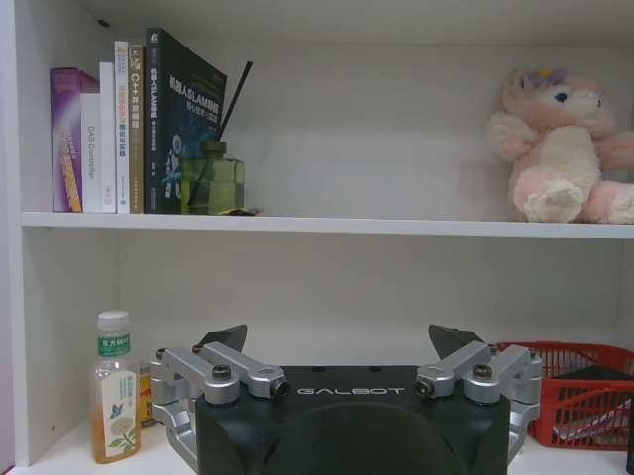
Work out how far the small bottle seen at (114, 402) is from the camera's viewpoint. Roughly is fine.
535 millimeters
From where the camera is, is the point at (104, 35) the more distant one compared to the red basket seen at (579, 395)?
Yes
What's the distance from my viewpoint to the point at (174, 259)? Roughly is fine.
750 millimeters
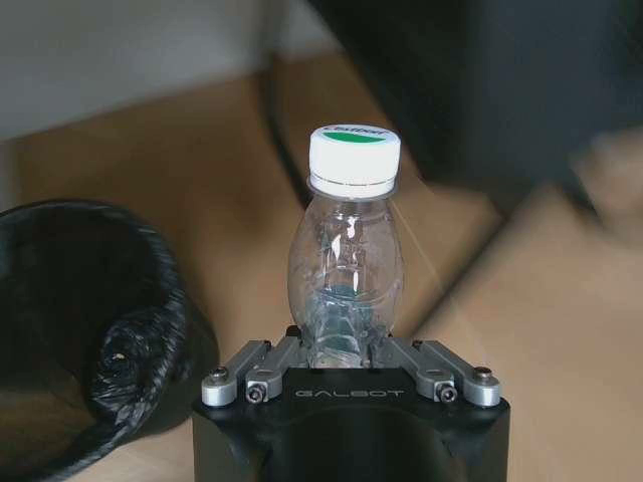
Work out how far the point at (418, 203) is from the camera's viewpoint. Roughly is fine.
779 millimeters
What's the distance from my viewpoint to the point at (419, 217)? Roughly is fine.
771 millimeters
